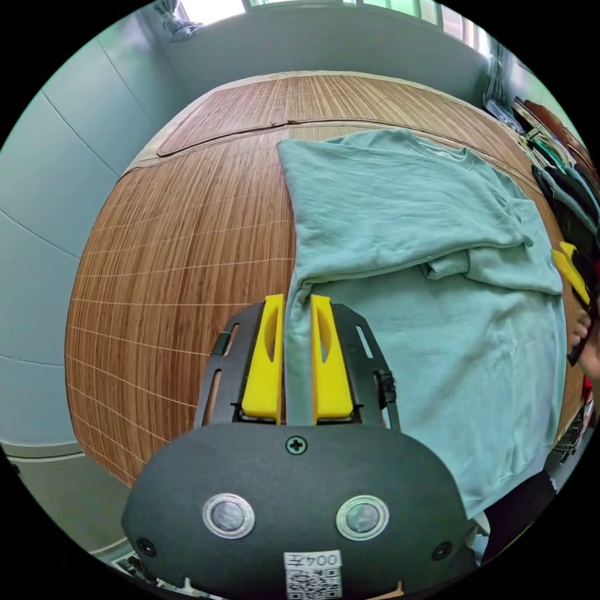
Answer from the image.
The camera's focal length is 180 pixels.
What is the Euclidean distance between the spot at 344,166 and the spot at 378,280?
A. 27.5 cm
B. 18.2 cm
=> B
Roughly how far is the spot at 357,243 from the spot at 307,366 in the actual scene?
A. 7.0 cm
B. 13.8 cm
=> B
Where along the depth axis is the spot at 344,166, counting from the camera?
A. 42.5 cm
B. 22.9 cm
=> B
